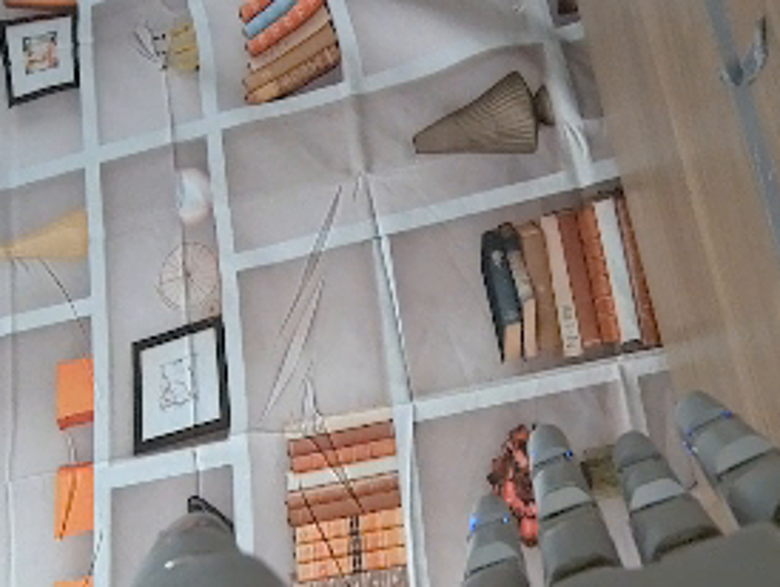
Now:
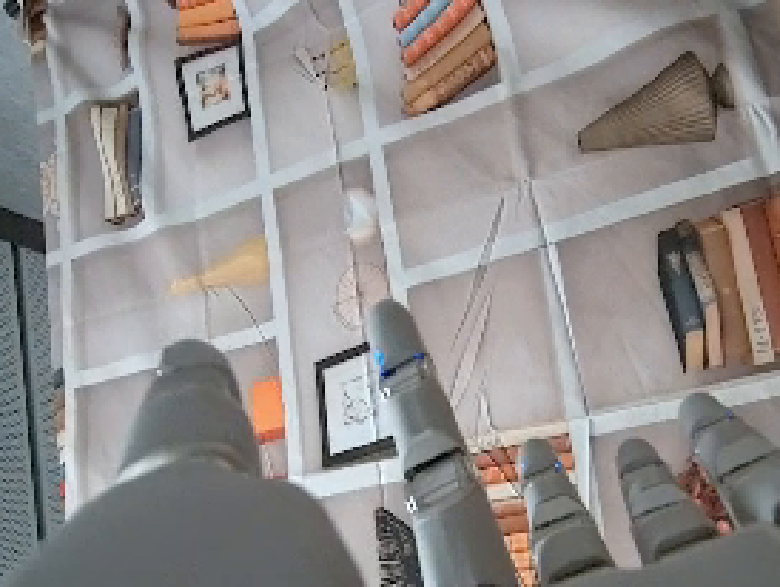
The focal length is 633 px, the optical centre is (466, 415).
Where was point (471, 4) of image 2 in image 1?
[317, 5]
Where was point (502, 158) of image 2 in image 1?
[340, 152]
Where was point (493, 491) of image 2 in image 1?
[314, 477]
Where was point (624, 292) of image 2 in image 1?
[451, 285]
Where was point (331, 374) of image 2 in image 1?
[150, 356]
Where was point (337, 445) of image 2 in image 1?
[150, 430]
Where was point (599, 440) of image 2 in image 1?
[422, 426]
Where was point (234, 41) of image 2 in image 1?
[69, 10]
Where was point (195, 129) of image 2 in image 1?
[15, 94]
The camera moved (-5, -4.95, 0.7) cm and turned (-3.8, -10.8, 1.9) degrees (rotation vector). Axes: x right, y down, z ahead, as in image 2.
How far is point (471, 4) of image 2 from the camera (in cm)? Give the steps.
In image 1: (317, 5)
Lens distortion: small, but non-square pixels can throw off triangulation
Depth by eye ≈ 65.3 cm
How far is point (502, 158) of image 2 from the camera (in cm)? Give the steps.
In image 1: (340, 152)
Lens distortion: small, but non-square pixels can throw off triangulation
Depth by eye ≈ 62.4 cm
